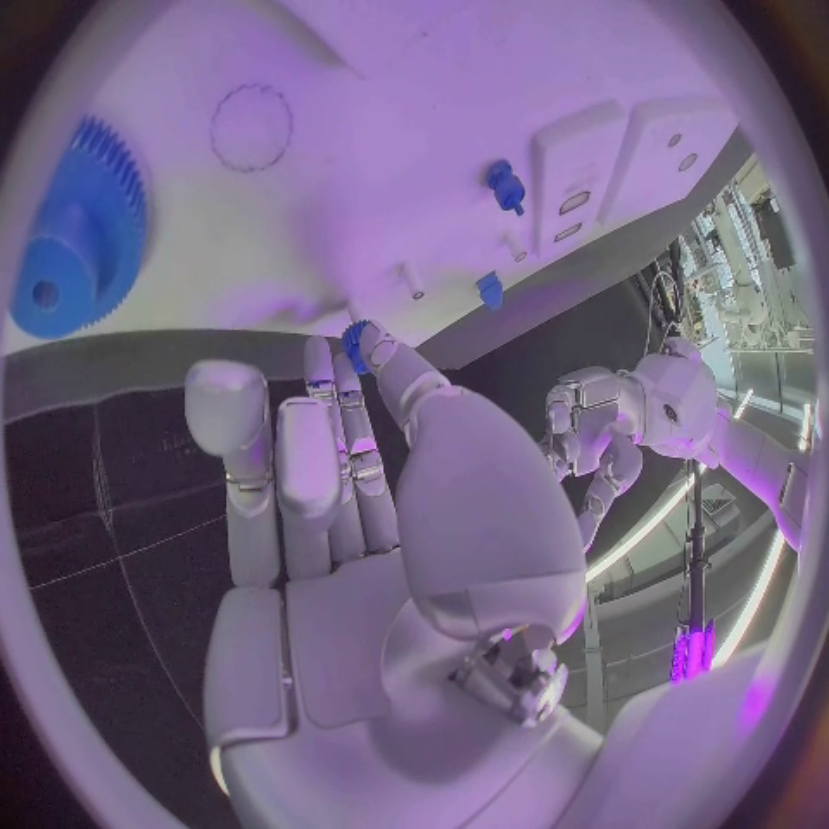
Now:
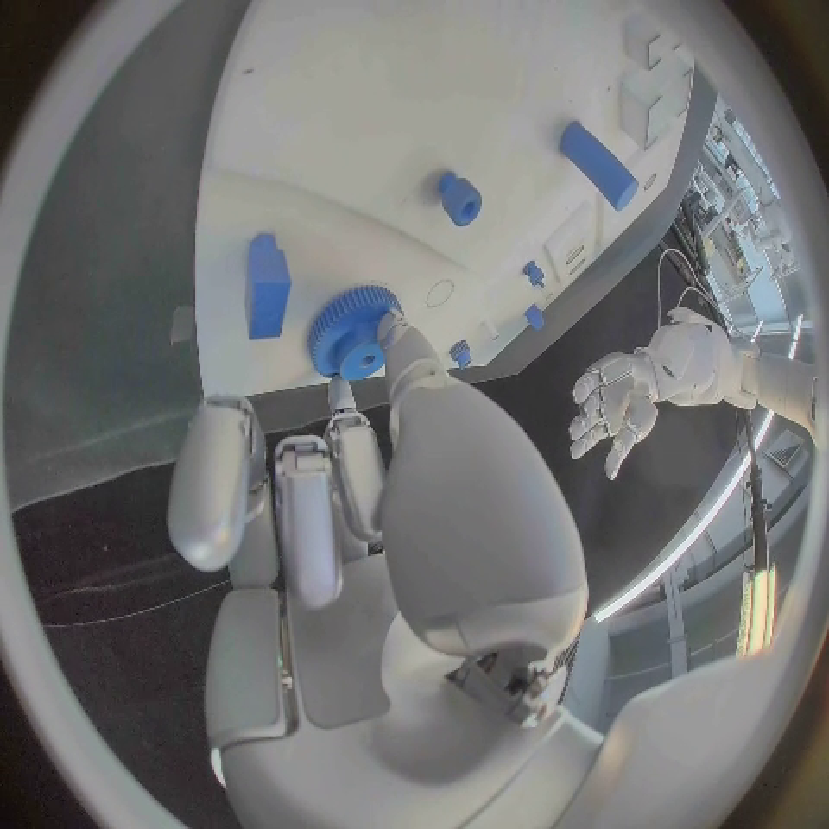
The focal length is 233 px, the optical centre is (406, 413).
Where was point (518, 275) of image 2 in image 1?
[478, 183]
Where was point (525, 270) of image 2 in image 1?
[492, 175]
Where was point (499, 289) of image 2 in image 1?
[434, 197]
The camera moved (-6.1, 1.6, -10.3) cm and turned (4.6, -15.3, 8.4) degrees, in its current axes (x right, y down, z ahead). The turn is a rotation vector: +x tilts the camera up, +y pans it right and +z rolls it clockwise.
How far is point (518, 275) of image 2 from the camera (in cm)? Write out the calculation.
In image 1: (478, 183)
Lens distortion: too large to triangulate
Depth by eye ≈ 19.0 cm
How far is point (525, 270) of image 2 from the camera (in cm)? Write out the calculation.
In image 1: (492, 175)
Lens distortion: too large to triangulate
Depth by eye ≈ 18.3 cm
